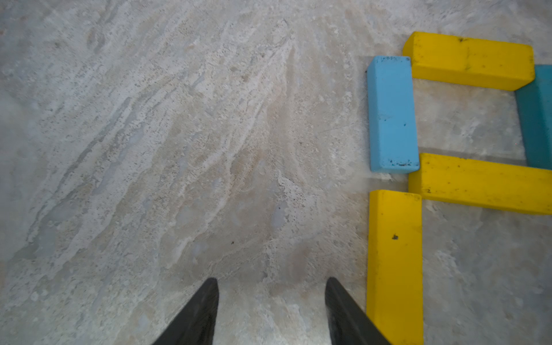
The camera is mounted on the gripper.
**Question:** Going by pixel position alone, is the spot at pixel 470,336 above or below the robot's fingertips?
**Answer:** below

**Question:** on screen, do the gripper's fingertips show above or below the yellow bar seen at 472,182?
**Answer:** below

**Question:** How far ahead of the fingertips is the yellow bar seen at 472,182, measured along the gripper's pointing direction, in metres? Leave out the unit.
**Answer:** 0.056

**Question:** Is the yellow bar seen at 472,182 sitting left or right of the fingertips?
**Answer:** right

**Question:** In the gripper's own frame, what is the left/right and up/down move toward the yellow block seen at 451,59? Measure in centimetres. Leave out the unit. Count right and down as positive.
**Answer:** (14.0, -9.6)

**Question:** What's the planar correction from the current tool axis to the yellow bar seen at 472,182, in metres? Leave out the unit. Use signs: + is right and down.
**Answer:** (0.139, -0.023)

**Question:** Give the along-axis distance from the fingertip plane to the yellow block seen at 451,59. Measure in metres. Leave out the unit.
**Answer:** 0.111

